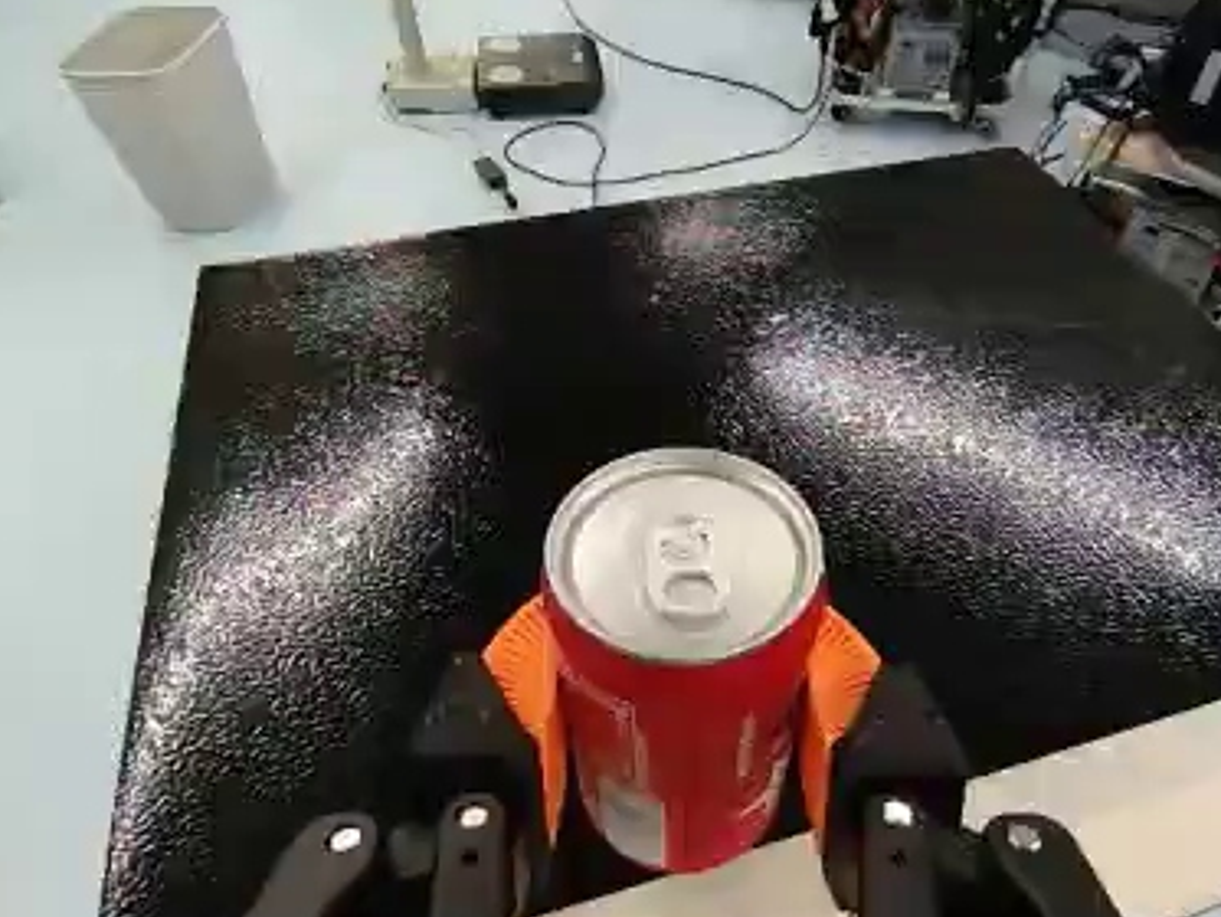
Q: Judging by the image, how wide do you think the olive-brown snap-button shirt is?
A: Not in frame
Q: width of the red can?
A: Approximately 2.0 inches
